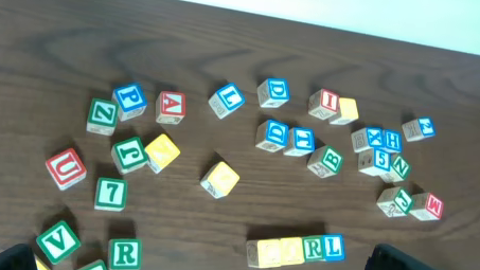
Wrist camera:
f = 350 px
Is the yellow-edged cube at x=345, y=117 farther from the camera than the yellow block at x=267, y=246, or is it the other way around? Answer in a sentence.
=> Measured from the camera, the farther of the yellow-edged cube at x=345, y=117 and the yellow block at x=267, y=246 is the yellow-edged cube.
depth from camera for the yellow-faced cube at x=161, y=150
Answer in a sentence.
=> Measured from the camera, the yellow-faced cube at x=161, y=150 is 38.7cm away.
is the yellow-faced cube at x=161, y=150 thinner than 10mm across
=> No
